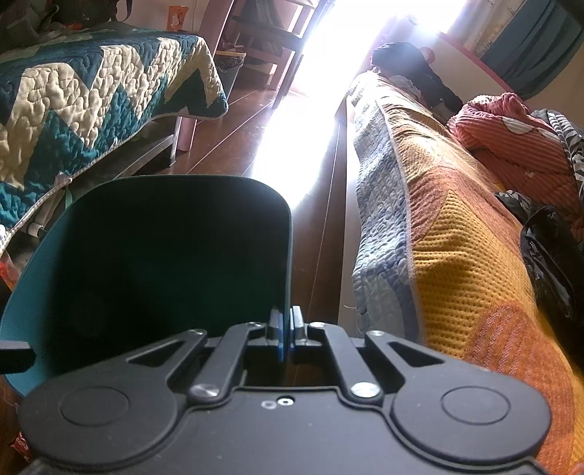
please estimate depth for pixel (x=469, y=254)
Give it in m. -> 0.179 m
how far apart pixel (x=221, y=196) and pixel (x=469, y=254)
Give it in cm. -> 20.5 cm
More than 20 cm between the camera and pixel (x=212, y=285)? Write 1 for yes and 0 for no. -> 1
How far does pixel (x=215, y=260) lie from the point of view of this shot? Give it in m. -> 0.232 m
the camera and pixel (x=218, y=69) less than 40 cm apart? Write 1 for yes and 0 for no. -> 0
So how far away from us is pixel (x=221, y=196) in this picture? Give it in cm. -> 21.3 cm
